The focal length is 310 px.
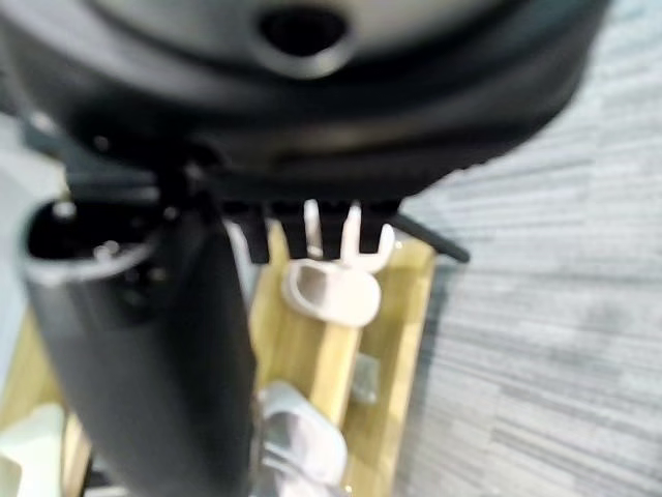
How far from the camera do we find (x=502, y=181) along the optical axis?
2.235 feet

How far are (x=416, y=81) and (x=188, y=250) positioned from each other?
5.0 cm

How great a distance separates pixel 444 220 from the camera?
2.551 ft

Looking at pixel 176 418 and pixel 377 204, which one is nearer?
pixel 176 418

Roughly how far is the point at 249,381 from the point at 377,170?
0.219ft

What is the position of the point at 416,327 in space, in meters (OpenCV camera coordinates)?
(0.181, 0.140, 0.640)

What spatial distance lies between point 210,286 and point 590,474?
684mm

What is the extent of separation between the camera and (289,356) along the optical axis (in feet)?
2.140

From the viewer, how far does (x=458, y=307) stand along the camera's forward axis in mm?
706

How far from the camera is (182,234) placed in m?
0.061

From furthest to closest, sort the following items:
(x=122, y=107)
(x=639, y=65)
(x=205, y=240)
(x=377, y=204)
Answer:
1. (x=639, y=65)
2. (x=377, y=204)
3. (x=205, y=240)
4. (x=122, y=107)

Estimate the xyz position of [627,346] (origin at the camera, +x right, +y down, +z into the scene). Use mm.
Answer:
(461, 133, 475)

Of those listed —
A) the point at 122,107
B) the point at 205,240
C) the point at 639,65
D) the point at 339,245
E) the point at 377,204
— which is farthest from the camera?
the point at 639,65

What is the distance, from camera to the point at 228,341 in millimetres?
76

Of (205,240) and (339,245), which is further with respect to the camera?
(339,245)

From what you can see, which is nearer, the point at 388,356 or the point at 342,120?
the point at 342,120

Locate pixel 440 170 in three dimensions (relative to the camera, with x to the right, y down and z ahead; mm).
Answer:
(22, -17, 61)

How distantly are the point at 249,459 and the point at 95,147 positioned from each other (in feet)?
0.300

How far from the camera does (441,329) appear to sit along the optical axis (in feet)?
2.398

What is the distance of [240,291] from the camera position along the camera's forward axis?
0.270ft

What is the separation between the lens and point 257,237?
0.117 metres

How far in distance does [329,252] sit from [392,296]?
59.3cm

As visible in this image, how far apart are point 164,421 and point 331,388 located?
1.663ft
